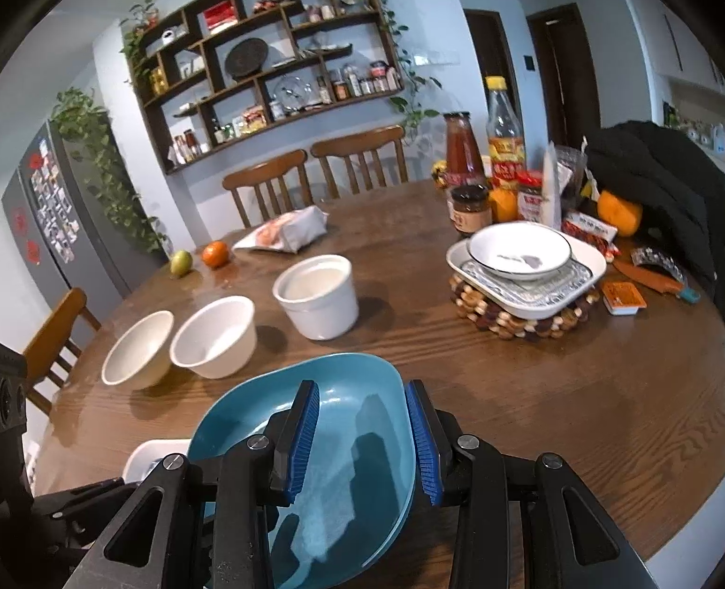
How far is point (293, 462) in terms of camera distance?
7.1cm

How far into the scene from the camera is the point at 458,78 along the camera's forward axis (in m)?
1.102

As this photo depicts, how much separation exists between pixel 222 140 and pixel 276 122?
0.296 m

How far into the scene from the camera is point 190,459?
0.413 feet

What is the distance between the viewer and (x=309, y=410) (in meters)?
0.100

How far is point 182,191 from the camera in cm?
131.5

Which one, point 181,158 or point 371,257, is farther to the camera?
point 181,158

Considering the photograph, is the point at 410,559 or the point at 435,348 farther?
the point at 435,348

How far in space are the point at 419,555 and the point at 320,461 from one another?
0.089 m

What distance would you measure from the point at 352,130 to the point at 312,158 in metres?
0.246

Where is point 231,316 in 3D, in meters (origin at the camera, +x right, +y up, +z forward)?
(-0.162, -0.025, 0.332)

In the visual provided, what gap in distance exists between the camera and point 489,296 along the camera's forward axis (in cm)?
24.2

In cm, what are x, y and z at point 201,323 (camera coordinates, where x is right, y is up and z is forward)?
(-20.2, -3.4, 32.1)

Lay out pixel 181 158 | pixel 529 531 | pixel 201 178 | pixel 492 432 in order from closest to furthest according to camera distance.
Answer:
pixel 529 531 → pixel 492 432 → pixel 181 158 → pixel 201 178

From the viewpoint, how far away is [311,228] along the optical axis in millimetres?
507

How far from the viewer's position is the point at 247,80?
38.02 inches

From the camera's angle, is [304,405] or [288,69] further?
[288,69]

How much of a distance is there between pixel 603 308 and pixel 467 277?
0.167m

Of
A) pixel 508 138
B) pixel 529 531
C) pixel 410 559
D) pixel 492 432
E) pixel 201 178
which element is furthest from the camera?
pixel 201 178

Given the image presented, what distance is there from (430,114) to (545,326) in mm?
1292

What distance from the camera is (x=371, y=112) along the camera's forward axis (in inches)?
48.33

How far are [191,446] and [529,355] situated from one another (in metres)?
0.265

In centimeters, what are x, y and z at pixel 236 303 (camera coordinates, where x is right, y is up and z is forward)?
(-15.1, -0.9, 32.4)
